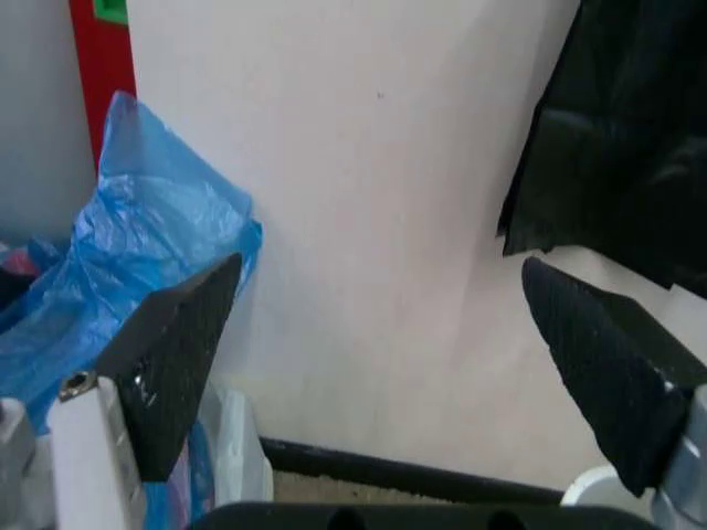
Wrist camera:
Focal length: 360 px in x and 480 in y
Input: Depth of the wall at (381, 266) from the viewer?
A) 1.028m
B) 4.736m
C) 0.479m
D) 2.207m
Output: C
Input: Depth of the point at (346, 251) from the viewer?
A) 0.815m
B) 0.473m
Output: B
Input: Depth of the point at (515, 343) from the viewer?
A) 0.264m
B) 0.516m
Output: B
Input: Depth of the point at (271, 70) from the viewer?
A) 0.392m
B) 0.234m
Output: A
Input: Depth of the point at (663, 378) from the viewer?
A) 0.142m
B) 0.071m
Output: B
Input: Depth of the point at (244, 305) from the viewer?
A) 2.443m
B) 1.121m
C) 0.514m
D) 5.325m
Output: C
